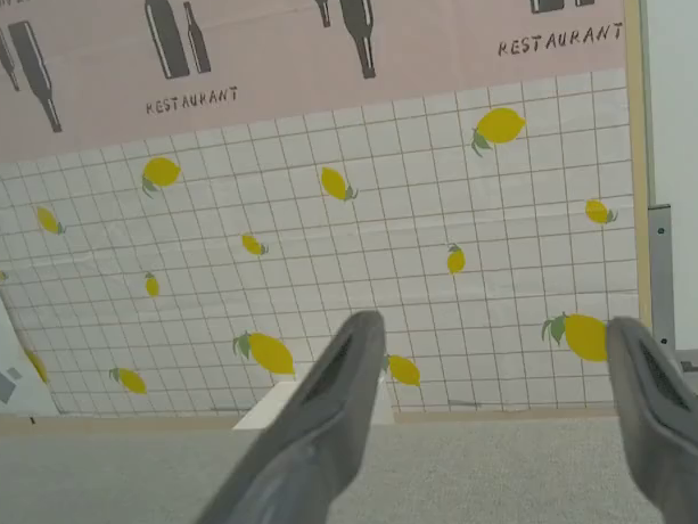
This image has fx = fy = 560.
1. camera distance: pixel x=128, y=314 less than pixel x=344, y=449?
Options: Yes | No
No
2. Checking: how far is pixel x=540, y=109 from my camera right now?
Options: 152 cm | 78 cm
78 cm
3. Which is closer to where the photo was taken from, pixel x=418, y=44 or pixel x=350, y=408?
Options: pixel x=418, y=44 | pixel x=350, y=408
pixel x=350, y=408
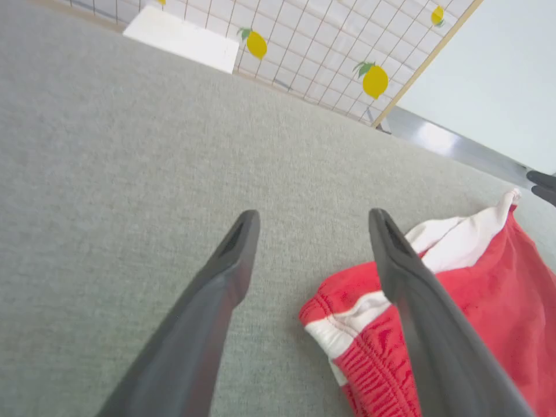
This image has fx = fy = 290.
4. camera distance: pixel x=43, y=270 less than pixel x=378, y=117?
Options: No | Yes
Yes
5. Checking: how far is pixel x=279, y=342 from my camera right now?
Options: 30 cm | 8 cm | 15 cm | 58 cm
15 cm
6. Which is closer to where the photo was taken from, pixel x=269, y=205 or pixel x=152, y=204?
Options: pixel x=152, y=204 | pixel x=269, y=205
pixel x=152, y=204
